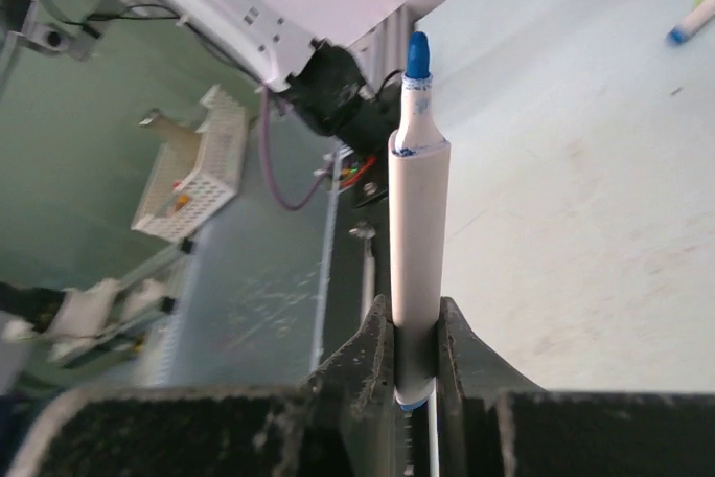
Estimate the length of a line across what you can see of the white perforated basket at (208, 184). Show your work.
True size: about 31.4 cm
Edge pixels: (146, 232), (245, 115)
Apparent size = sqrt((245 - 146)^2 + (232 - 115)^2) = 153 px
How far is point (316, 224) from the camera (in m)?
0.608
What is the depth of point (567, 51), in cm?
46.1
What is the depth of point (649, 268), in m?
0.312
